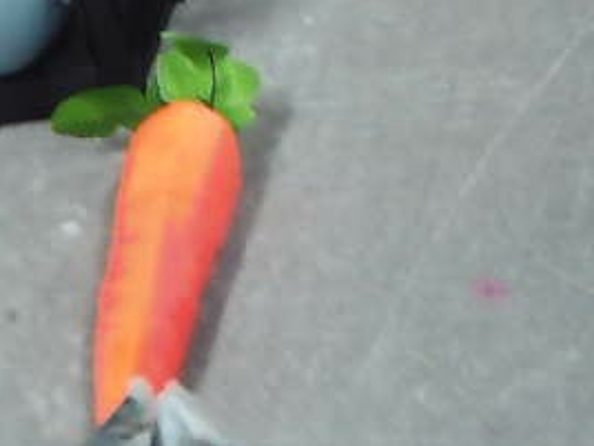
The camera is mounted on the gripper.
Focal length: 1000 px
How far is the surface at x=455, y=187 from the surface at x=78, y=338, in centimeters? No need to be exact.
14 centimetres
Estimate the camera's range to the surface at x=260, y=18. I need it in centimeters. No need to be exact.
48 centimetres
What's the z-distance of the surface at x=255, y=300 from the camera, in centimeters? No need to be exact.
32 centimetres
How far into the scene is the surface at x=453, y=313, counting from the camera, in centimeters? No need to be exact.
30 centimetres
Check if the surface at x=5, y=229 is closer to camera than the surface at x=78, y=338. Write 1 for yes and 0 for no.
0
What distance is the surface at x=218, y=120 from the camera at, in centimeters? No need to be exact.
35 centimetres
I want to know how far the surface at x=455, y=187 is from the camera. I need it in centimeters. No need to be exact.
35 centimetres
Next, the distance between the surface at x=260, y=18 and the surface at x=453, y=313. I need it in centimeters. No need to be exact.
23 centimetres
